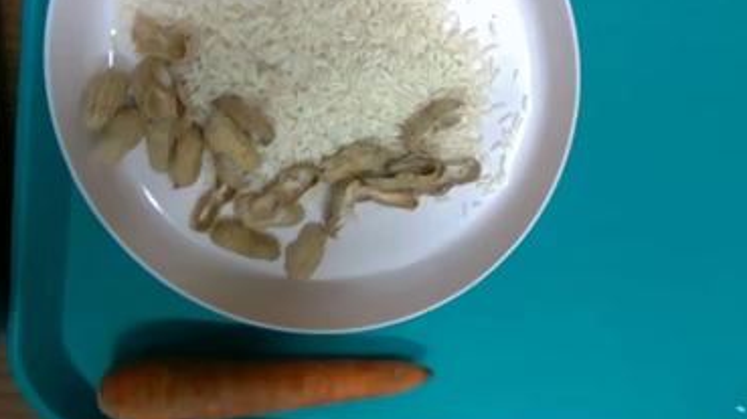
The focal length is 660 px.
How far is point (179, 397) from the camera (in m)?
0.254
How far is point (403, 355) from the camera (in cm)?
28.9
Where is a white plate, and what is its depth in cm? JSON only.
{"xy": [407, 260], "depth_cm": 27.3}
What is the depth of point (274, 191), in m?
0.249
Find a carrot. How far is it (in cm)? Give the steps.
Location: (160, 391)
Endpoints: (100, 392), (399, 392)
Size in the image = 399 - 100 = 299 px
True size ≈ 11.6 cm
Distance = focal length * true size / size in the image = 660 * 11.6 / 299 = 25.6 cm
